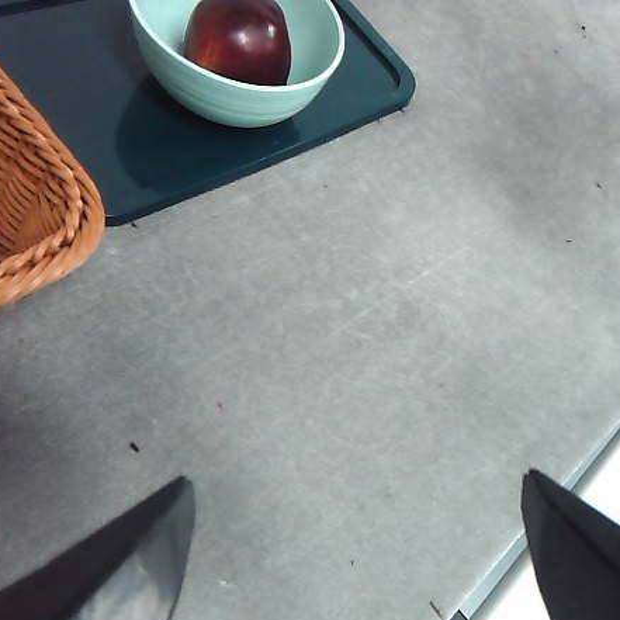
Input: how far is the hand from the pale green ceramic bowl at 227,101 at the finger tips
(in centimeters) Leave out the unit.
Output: 28.4
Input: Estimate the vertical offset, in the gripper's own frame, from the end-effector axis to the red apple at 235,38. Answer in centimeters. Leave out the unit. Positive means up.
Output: 10.1
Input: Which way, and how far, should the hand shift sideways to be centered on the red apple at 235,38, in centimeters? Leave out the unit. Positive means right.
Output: -6.8
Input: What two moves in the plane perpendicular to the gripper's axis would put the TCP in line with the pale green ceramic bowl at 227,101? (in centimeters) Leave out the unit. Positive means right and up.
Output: (-7.3, 7.0)
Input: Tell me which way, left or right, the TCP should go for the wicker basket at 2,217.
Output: left
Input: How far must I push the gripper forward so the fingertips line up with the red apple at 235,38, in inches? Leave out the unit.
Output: 10.8
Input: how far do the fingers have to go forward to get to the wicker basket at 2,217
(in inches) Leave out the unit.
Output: 7.4
